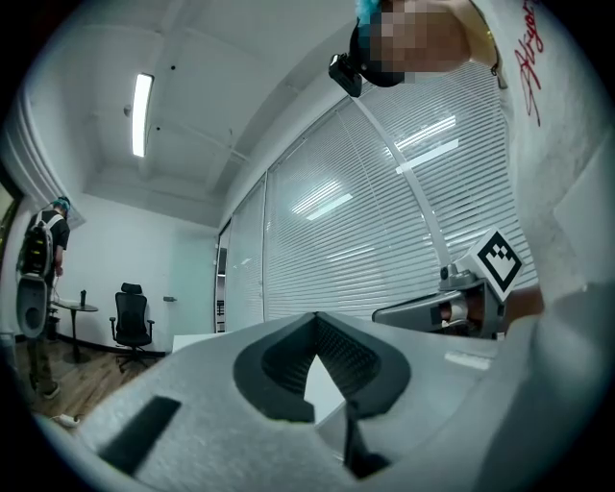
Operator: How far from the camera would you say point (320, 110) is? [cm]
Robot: 108.6cm or so.
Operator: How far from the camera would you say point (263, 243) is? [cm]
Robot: 121.0cm or so.
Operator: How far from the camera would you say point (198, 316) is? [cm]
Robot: 203.3cm or so.
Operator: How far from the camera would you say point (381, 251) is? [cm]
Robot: 57.9cm or so.
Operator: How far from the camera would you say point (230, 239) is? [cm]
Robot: 201.2cm or so.
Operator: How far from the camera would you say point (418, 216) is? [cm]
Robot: 49.9cm or so.
